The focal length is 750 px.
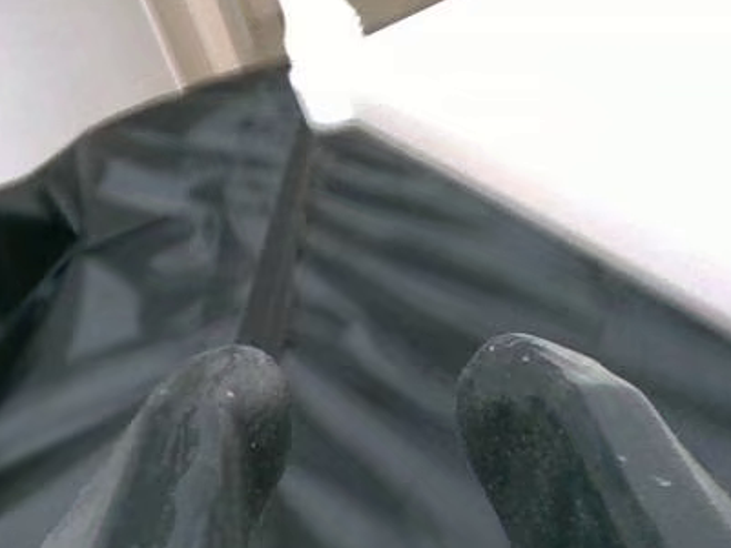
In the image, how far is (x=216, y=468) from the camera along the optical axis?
0.07 m

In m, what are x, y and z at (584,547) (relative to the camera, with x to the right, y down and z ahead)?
(0.020, 0.025, 0.067)

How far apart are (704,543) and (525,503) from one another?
26 mm

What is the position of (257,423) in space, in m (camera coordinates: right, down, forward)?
(-0.013, 0.017, 0.083)

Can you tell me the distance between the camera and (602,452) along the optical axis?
0.220 ft

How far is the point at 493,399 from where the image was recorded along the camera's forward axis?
0.09 m

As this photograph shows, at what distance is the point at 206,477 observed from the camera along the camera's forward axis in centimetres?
6.4

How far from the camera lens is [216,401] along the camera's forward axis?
76 mm

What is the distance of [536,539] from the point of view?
7.9 centimetres

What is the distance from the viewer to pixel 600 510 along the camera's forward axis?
0.209 feet

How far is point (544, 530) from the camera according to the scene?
0.08 meters

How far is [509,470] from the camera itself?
8.8cm

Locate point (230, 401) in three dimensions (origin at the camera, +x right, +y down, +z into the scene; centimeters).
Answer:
(-1.5, 1.4, 7.8)
